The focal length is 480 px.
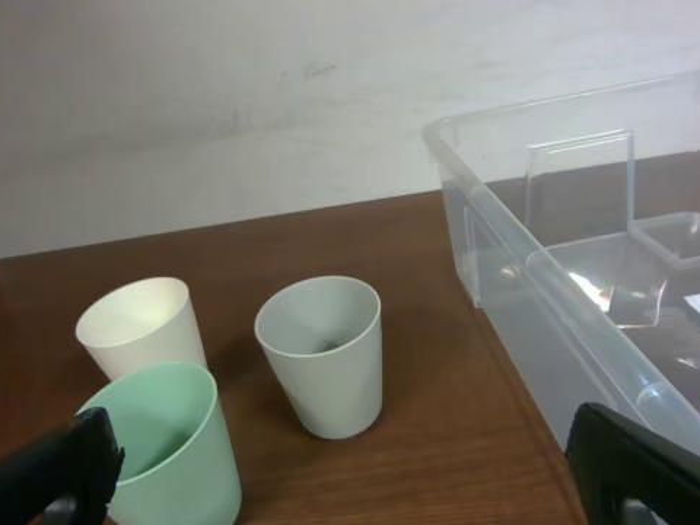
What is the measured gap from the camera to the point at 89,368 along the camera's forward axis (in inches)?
16.33

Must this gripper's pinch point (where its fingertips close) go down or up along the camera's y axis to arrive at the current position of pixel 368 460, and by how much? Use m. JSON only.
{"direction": "down", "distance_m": 0.086}

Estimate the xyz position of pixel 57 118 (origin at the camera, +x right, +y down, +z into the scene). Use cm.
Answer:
(-35.9, -17.6, 57.6)

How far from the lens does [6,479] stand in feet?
0.21

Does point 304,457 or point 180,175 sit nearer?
point 304,457

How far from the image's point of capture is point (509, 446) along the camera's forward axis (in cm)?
27.8

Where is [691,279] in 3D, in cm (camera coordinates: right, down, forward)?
(27.4, 1.3, 37.6)

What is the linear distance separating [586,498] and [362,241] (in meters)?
0.45

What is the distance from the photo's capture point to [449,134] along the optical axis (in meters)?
0.41

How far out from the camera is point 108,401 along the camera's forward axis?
0.25 meters

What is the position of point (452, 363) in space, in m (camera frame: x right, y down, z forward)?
(0.075, 0.074, 0.345)

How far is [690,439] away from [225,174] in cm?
57.2

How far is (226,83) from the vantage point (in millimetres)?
558

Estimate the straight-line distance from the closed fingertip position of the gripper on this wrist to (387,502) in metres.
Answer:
0.20

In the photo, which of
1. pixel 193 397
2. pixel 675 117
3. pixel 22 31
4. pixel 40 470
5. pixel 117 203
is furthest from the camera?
pixel 117 203

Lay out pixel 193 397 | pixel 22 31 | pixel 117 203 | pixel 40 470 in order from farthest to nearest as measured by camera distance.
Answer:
pixel 117 203 > pixel 22 31 > pixel 193 397 > pixel 40 470

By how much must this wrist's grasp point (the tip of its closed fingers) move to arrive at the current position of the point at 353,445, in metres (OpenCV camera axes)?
(0.003, 0.082, 0.204)

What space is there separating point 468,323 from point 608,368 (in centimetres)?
22.9

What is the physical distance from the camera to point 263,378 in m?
0.37

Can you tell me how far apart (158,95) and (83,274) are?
0.781ft

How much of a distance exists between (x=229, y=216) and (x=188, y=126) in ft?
0.41

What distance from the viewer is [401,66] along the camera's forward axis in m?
0.55

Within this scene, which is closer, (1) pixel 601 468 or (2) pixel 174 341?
(1) pixel 601 468

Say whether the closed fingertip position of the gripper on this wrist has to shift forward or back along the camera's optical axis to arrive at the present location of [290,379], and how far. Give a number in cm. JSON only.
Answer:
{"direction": "forward", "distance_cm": 17.3}

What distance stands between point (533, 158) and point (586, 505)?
1.225 ft

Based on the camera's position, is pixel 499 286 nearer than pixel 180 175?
Yes

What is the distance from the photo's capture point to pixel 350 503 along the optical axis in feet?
0.87
